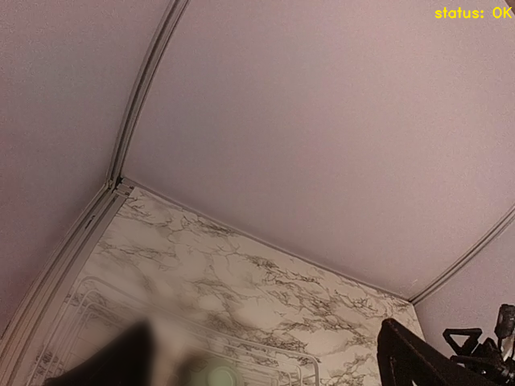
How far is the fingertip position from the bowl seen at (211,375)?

around 32.6 cm

